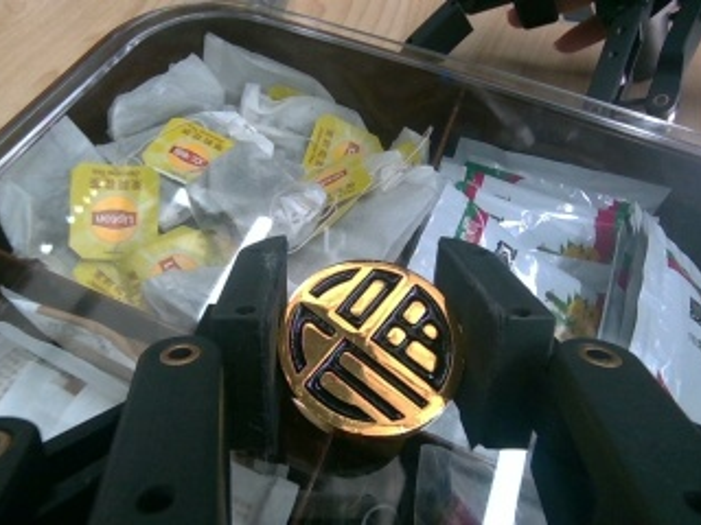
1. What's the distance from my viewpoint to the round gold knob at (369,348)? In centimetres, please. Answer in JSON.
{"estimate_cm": 8.8}
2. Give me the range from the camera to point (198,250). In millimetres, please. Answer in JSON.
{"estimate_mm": 146}
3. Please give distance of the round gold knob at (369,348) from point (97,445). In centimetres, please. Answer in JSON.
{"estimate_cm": 4.7}
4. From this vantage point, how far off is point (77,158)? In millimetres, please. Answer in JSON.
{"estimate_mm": 150}
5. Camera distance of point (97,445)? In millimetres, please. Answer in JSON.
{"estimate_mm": 65}
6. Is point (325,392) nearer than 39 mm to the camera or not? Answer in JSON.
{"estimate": false}
